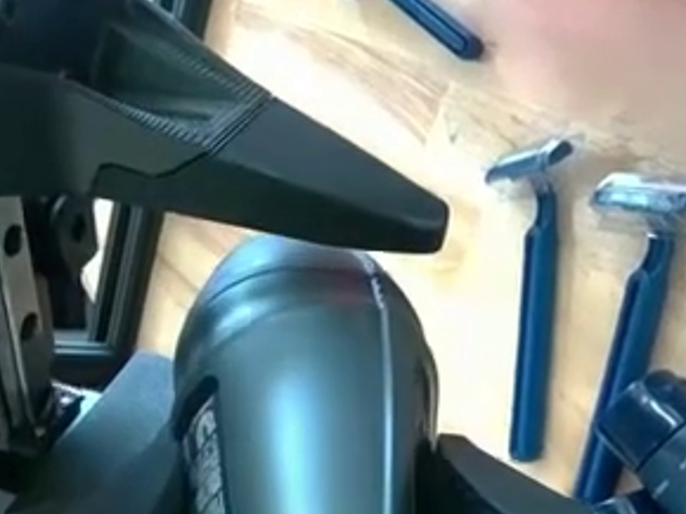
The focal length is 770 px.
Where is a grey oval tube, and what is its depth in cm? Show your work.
Location: (306, 363)
Edge pixels: (190, 509), (415, 509)
Size in the image = 415 − 190 = 225 px
Physical size ≈ 2.7 cm
Distance = focal length × physical size / size in the image = 770 × 2.7 / 225 = 9.2 cm
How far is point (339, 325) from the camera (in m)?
0.10
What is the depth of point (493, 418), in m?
0.31
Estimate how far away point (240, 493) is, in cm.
9.2
